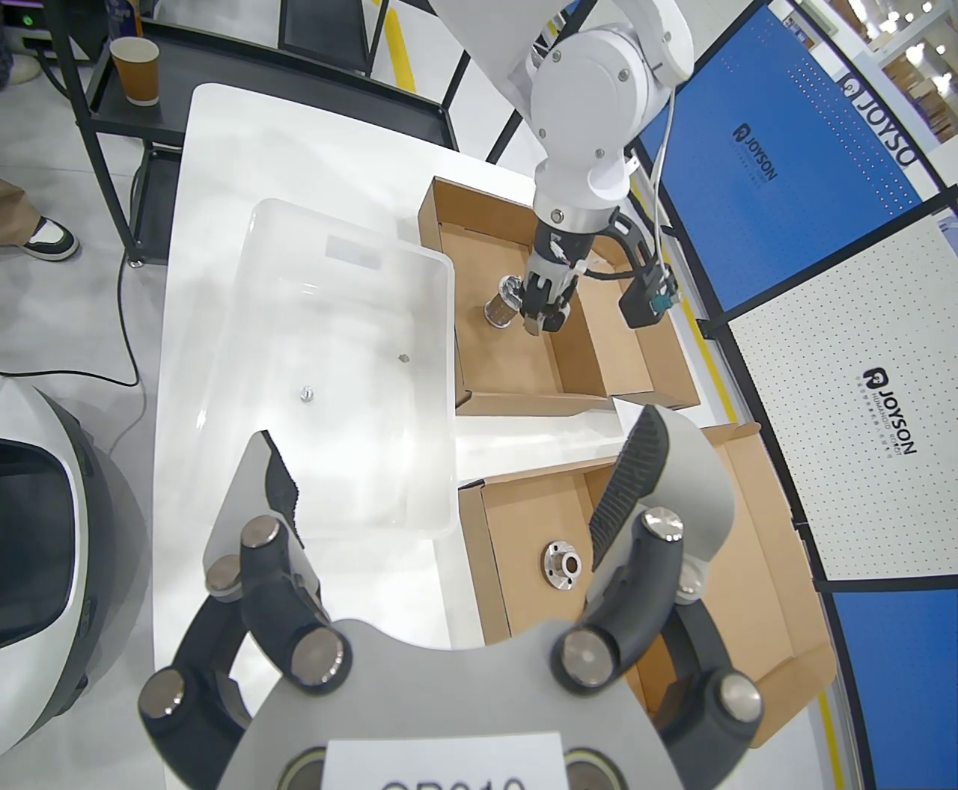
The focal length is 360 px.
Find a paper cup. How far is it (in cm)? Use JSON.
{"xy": [135, 56], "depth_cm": 56.6}
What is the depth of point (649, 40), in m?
0.204
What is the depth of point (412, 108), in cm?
93.2
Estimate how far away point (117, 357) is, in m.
0.921
